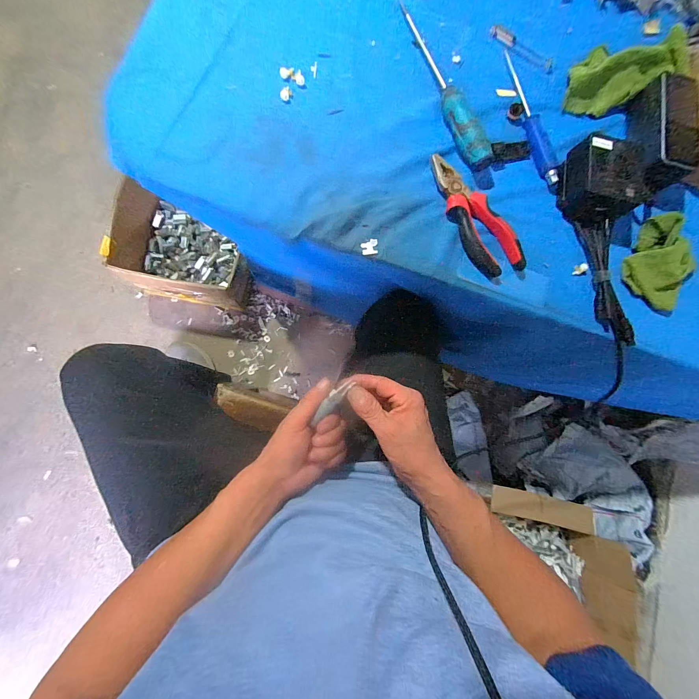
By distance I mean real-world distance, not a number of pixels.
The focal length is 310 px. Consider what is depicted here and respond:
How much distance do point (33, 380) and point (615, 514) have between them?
60.70 inches

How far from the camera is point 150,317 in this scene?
904 millimetres

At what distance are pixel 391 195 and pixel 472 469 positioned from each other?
837 mm

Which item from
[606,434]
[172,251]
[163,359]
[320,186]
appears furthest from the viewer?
[172,251]

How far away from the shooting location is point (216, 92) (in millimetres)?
357

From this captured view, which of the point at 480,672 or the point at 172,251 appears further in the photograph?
the point at 172,251

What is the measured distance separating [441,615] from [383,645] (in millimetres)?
50

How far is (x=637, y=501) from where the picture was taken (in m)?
0.745

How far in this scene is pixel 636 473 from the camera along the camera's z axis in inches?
29.67

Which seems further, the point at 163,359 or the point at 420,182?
the point at 163,359

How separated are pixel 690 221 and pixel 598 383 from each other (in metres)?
0.250

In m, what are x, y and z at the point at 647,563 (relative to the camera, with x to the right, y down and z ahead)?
(0.682, 0.490, 0.719)

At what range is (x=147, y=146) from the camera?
0.342m

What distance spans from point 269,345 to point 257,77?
0.674 m

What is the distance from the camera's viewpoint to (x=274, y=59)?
37.3cm

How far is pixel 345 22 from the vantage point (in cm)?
39.8

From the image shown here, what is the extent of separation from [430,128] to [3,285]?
1.185 metres

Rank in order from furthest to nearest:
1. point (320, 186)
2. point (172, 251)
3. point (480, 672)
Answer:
point (172, 251) > point (320, 186) > point (480, 672)

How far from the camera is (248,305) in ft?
3.123

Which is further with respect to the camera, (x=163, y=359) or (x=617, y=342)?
(x=163, y=359)

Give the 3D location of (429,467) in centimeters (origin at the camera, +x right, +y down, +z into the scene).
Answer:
(7.9, 11.7, 31.1)

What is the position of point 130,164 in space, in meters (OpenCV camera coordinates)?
(-0.239, -0.202, 0.343)

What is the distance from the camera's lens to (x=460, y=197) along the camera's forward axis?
1.194 ft
